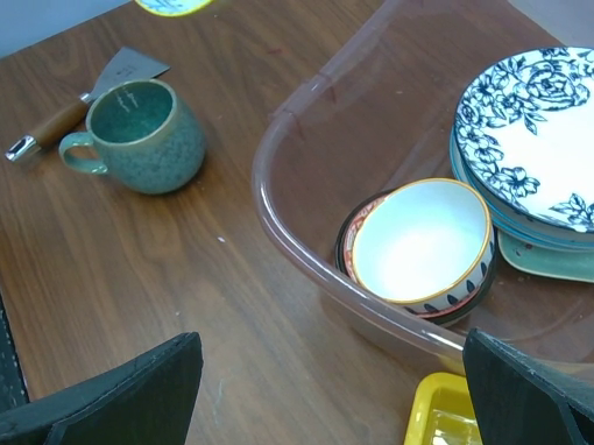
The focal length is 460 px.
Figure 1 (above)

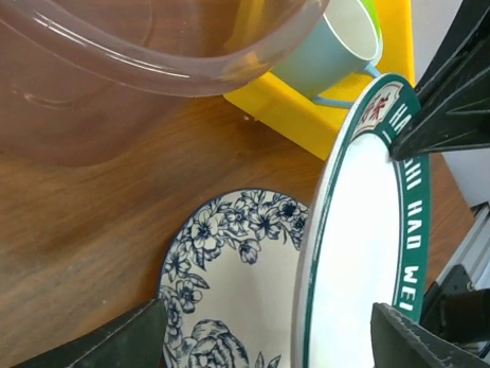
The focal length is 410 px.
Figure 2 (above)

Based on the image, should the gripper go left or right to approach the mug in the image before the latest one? left
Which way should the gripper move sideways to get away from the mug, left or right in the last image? left
